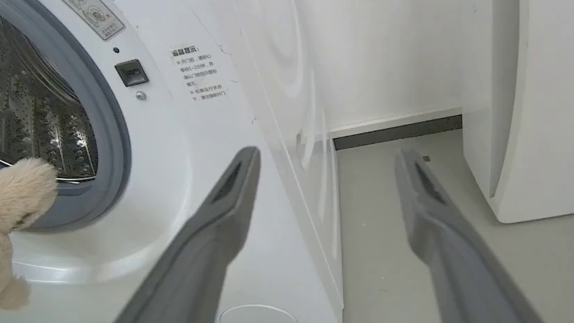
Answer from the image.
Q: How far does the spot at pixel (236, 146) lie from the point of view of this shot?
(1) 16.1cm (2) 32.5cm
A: 2
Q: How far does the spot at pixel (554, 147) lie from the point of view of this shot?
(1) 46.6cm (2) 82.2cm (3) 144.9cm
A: 1
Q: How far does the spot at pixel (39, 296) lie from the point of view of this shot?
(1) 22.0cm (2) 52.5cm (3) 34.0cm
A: 2
